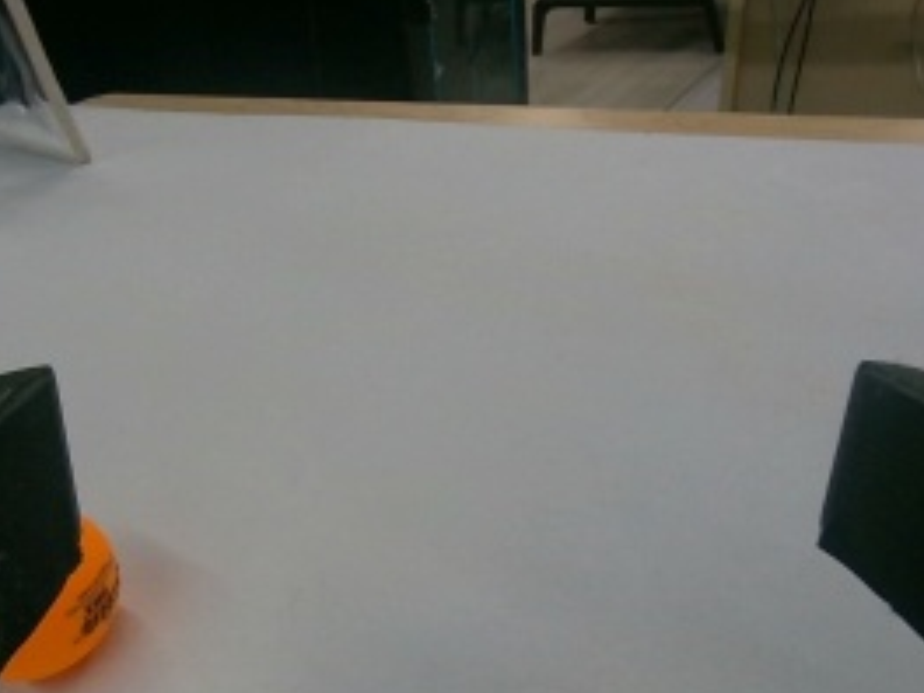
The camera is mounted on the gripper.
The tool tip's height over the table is 7 centimeters.
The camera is 15 centimeters above the table.
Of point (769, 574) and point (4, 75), point (4, 75) is higher.
